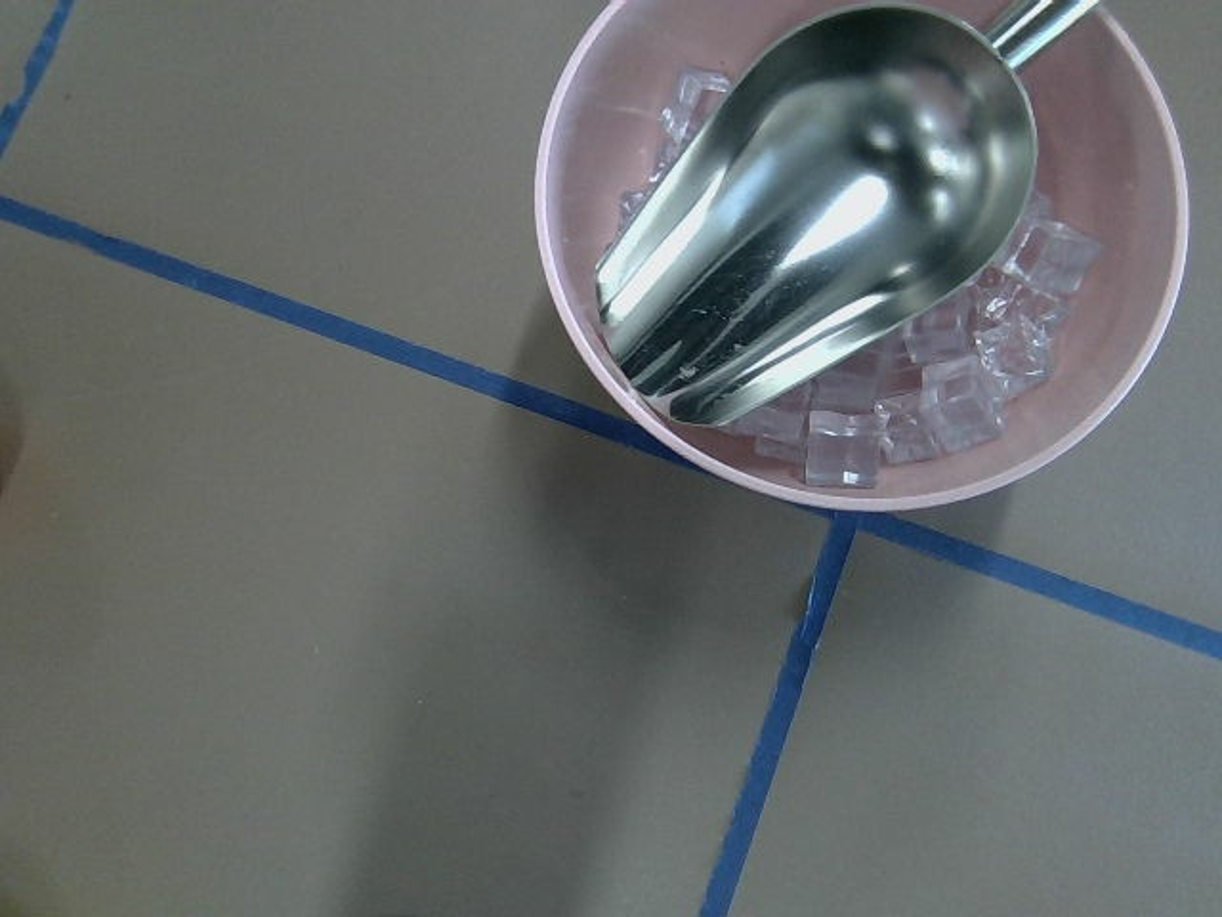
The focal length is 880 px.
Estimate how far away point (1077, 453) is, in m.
0.351
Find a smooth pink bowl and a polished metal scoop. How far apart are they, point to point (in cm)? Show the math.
Smooth pink bowl: pixel (1114, 180), depth ≈ 29.6 cm
Polished metal scoop: pixel (860, 176), depth ≈ 28.7 cm
Offset across the image ≈ 8.8 cm
Depth offset = 29.6 - 28.7 = 0.9 cm
Distance = √(offset across the image² + depth offset²) = √(8.8² + 0.9²) = 8.8 cm
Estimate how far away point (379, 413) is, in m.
0.364
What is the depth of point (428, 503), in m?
0.357
